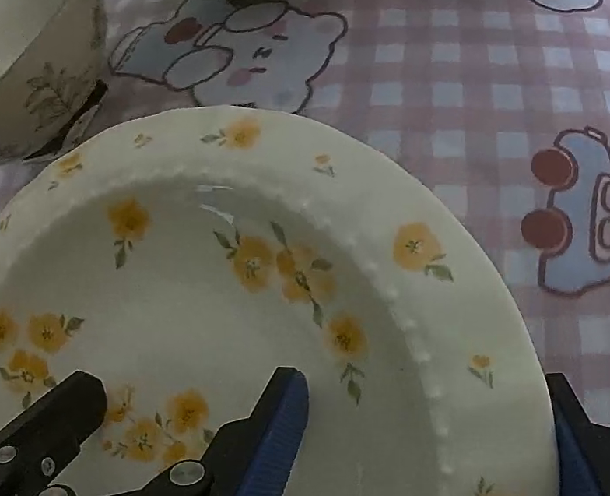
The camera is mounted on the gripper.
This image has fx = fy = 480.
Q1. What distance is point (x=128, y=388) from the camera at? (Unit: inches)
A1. Approximately 5.6 inches.

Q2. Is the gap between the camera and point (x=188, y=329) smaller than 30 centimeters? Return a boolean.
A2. True

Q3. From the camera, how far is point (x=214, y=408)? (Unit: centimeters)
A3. Approximately 13.3 centimeters.

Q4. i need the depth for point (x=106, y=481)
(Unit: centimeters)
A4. Approximately 13.1 centimeters.

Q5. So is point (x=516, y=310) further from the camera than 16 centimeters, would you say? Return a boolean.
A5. False

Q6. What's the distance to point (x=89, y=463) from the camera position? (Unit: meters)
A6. Approximately 0.134 meters.

